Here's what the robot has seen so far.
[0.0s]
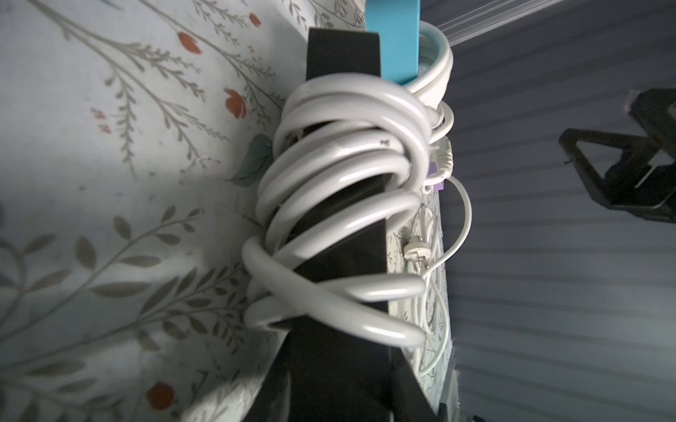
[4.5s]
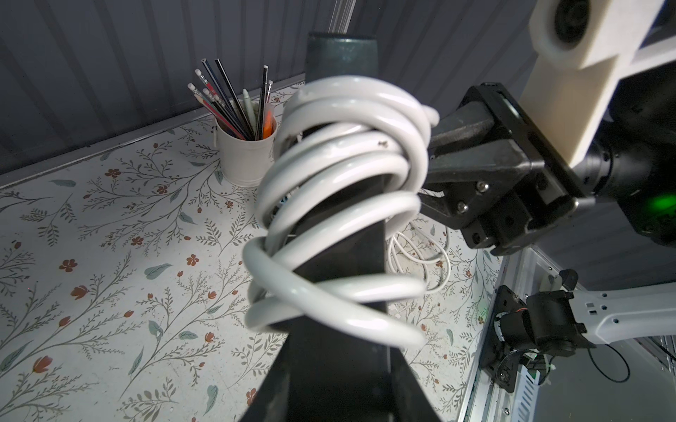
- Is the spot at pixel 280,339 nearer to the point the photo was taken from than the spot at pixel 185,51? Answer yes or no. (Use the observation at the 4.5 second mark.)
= Yes.
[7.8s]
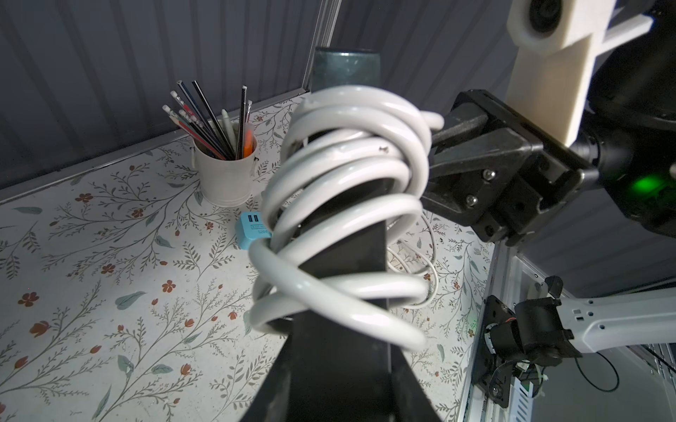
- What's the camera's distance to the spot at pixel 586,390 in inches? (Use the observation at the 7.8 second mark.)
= 19.9
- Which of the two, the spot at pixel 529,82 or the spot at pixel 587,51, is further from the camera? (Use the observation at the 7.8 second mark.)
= spot at pixel 529,82
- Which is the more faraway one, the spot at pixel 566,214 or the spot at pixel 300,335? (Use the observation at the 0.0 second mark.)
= spot at pixel 566,214
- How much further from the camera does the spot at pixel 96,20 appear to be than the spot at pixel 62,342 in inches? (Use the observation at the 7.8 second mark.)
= 1.7
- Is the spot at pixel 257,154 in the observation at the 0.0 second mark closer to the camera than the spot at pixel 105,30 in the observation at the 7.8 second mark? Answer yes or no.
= Yes.
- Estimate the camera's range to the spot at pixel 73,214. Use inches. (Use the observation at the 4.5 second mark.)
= 13.4
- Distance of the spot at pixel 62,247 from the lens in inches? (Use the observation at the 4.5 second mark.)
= 12.5
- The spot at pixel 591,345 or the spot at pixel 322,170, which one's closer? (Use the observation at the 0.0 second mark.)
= spot at pixel 322,170
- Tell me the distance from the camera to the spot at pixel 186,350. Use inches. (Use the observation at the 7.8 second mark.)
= 12.4
